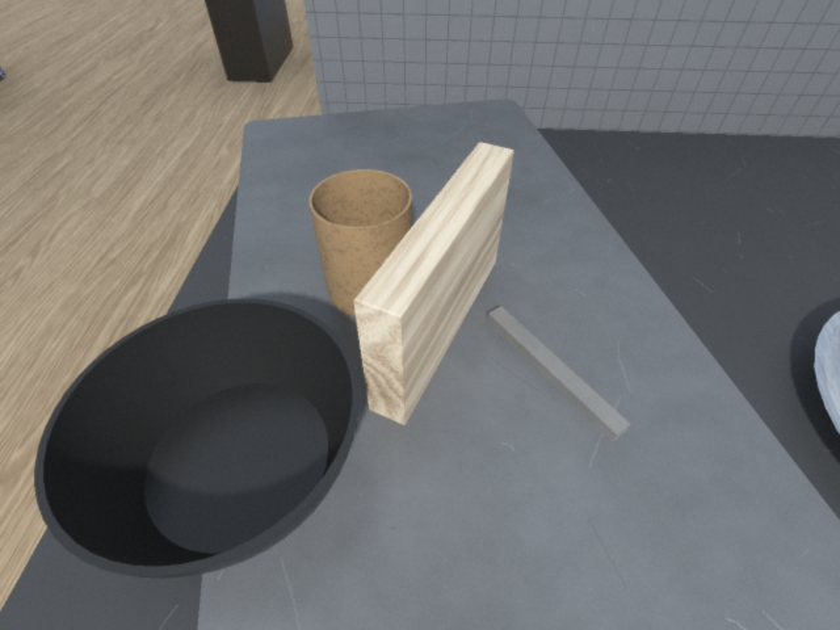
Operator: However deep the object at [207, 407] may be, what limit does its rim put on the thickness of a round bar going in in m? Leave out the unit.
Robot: 0.123
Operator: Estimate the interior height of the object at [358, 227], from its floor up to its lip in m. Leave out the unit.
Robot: 0.066
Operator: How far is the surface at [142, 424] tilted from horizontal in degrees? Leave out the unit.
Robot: 65
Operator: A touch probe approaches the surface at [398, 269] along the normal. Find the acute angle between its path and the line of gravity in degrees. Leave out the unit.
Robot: 0
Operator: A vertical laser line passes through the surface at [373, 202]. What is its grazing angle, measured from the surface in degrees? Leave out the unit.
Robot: 0
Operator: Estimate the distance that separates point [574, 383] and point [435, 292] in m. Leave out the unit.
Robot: 0.102
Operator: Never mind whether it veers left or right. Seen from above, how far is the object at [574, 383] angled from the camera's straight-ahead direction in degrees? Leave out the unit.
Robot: 35
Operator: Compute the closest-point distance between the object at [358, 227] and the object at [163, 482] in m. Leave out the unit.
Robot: 0.047
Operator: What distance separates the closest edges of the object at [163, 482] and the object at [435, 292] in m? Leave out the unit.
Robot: 0.005
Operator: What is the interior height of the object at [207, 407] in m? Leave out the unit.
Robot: 0.048
